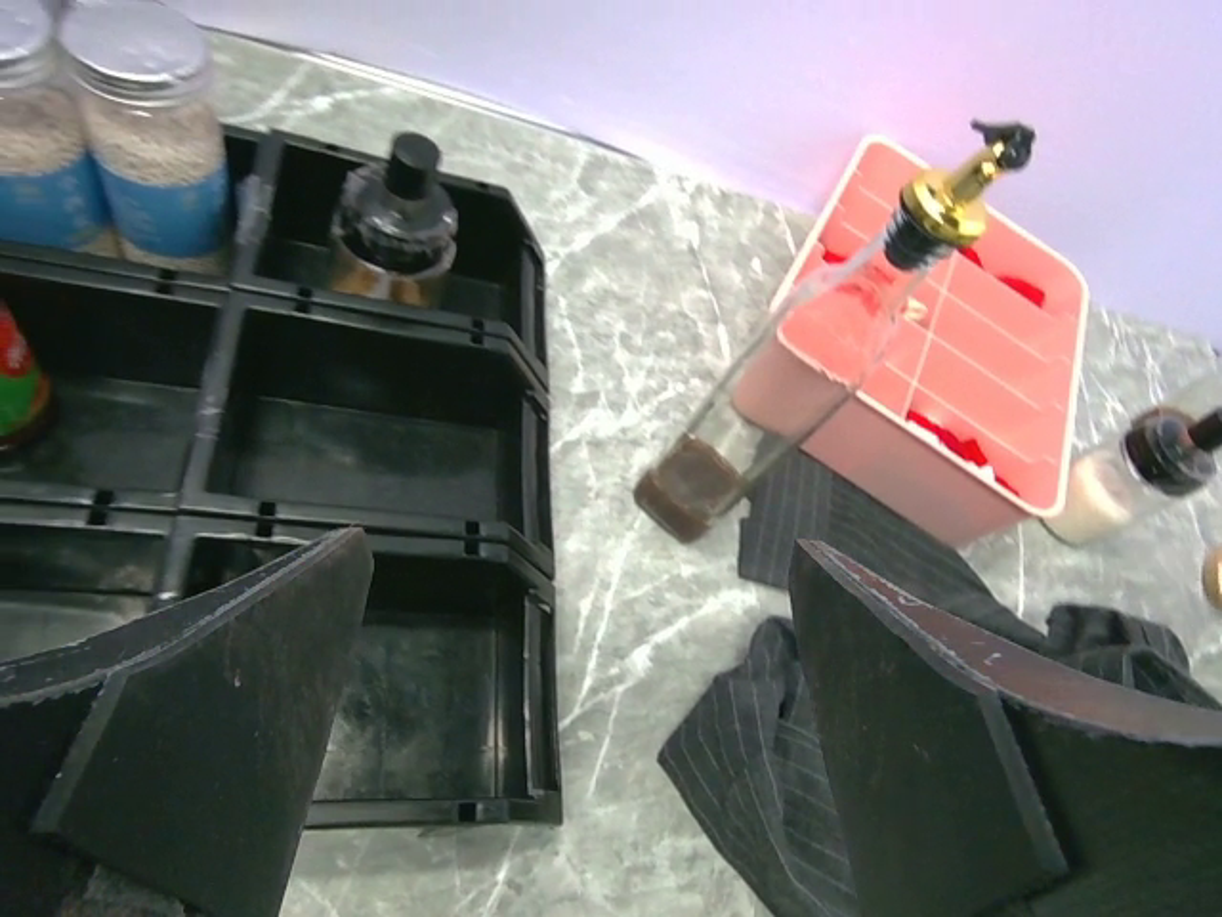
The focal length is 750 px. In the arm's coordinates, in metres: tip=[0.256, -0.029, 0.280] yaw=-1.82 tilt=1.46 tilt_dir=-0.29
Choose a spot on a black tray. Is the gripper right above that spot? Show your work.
Black tray: pixel (443, 736)
Where the gripper would land: (412, 775)
Error right in the image ≈ 0.014 m
Error up in the image ≈ 0.019 m
Image right, in the arm's axes = (cos(yaw), sin(yaw)) = (cos(-1.82), sin(-1.82)) = (-0.247, -0.969)
Image up, in the arm's axes = (-sin(yaw), cos(yaw)) = (0.969, -0.247)
Move = error right × image right + error up × image up = 0.014 × (-0.247, -0.969) + 0.019 × (0.969, -0.247) = (0.015, -0.018) m
Goal = tip + move = (0.256, -0.029) + (0.015, -0.018) = (0.271, -0.047) m
Distance to move = √(0.015² + (-0.018)²) = 0.023 m
Lined up (within 0.02 m)? 0.023 ≥ 0.02, so no
